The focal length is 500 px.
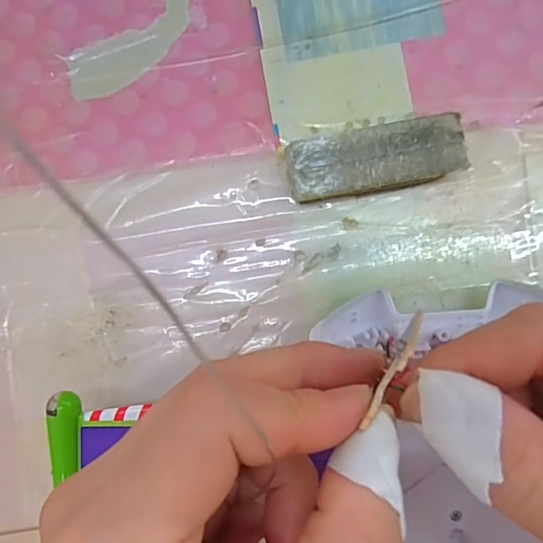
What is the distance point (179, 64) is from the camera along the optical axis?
21.5cm

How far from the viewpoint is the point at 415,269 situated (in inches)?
8.09

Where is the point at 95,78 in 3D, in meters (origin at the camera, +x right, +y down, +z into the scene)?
(-0.076, -0.083, 0.215)

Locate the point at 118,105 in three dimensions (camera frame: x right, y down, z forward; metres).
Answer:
(-0.066, -0.071, 0.214)

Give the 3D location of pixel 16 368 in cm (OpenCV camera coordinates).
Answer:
(-10.5, 4.0, 20.5)

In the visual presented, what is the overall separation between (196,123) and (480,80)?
121mm

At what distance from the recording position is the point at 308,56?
0.212m

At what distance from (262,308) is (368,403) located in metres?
0.097

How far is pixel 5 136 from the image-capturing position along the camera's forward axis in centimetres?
21.3

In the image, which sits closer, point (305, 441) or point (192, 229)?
point (305, 441)

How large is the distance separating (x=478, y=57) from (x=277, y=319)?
0.139 m

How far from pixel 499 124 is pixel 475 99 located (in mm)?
15

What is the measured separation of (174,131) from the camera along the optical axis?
0.212 meters

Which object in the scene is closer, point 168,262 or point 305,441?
point 305,441

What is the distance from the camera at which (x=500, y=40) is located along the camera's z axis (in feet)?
0.688

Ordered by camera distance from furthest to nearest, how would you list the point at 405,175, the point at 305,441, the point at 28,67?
the point at 28,67, the point at 405,175, the point at 305,441

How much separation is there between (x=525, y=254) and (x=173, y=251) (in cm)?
14.4

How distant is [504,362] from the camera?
11.5 cm

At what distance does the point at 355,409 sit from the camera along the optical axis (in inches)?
4.37

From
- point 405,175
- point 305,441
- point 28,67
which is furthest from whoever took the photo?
point 28,67

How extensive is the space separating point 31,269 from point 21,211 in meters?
0.025

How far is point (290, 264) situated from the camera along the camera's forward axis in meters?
0.207

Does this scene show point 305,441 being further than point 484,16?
No
